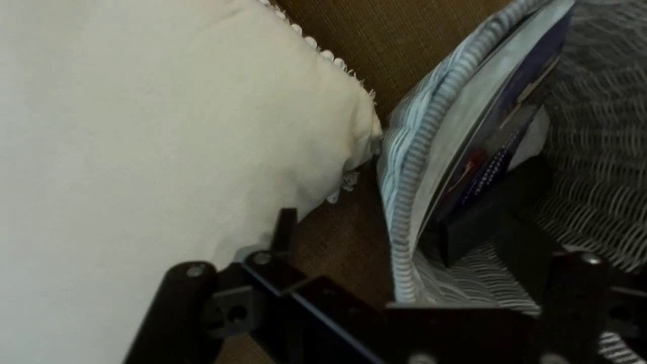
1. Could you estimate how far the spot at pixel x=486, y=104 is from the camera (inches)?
7 in
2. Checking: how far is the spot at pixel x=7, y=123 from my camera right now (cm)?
24 cm
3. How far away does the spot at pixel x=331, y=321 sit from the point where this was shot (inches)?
3 in
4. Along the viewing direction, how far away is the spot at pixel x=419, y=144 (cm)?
16 cm
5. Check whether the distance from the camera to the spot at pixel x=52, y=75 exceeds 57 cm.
no
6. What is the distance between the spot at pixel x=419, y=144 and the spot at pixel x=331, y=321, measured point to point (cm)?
10 cm
